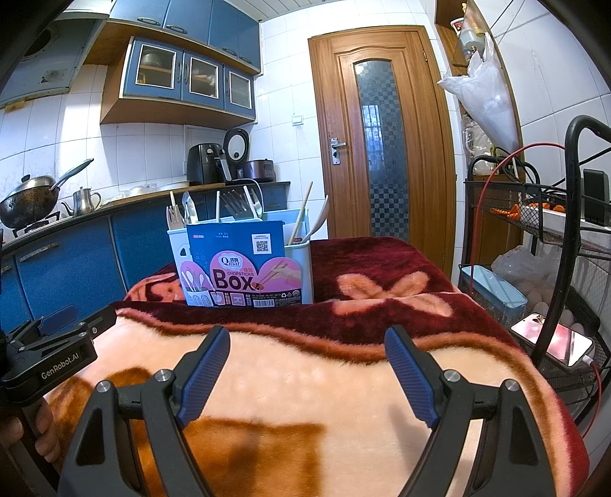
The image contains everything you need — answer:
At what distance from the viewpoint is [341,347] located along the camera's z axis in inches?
7.81

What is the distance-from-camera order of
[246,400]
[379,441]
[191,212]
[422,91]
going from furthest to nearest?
[422,91] > [191,212] > [246,400] > [379,441]

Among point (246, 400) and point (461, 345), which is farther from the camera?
point (461, 345)

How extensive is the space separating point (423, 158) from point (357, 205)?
537 millimetres

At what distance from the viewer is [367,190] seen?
1394 millimetres

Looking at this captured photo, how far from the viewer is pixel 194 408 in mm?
64

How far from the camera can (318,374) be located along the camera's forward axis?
0.169 metres

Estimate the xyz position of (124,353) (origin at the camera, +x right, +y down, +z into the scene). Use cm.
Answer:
(-20.5, 9.8, 19.2)

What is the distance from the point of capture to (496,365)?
0.133 meters

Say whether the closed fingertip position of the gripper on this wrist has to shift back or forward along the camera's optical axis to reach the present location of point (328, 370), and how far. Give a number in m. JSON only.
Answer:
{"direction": "forward", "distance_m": 0.043}

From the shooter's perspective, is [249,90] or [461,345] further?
[249,90]

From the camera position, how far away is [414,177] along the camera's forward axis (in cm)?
125.4

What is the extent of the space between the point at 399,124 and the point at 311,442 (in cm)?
154.6

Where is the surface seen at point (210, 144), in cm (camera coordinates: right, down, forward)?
(-55.5, -70.2, 114.4)

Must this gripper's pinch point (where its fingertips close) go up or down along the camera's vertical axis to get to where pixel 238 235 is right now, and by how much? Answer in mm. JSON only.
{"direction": "up", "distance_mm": 69}

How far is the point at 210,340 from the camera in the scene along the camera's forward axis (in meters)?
0.092

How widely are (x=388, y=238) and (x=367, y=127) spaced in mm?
1089

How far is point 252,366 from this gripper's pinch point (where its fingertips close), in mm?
85

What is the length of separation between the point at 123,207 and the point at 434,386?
870 millimetres

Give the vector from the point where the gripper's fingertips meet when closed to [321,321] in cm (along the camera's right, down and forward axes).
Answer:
(1.5, 2.2, 11.2)

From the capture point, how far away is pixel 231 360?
19.0 centimetres

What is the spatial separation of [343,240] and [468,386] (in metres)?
0.516

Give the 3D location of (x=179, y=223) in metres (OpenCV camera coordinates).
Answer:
(-0.183, -0.060, 0.300)

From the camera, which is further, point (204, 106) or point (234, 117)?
point (234, 117)

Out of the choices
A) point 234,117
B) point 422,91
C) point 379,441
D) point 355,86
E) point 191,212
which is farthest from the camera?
point 234,117

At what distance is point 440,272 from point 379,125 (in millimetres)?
1271

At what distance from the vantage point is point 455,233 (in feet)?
4.107
